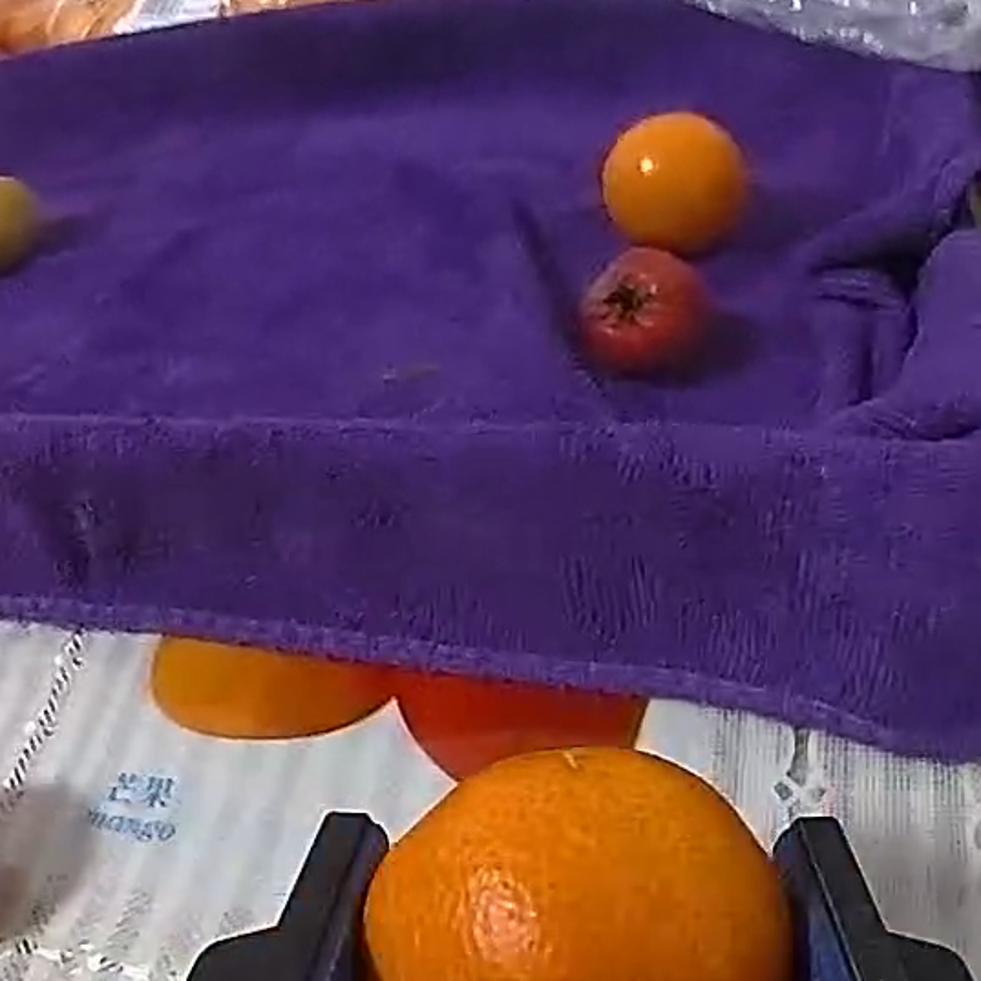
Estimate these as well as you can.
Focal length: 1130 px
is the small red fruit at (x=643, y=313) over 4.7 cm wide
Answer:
No.
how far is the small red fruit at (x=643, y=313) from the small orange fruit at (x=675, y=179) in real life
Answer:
Looks like 4.5 cm.
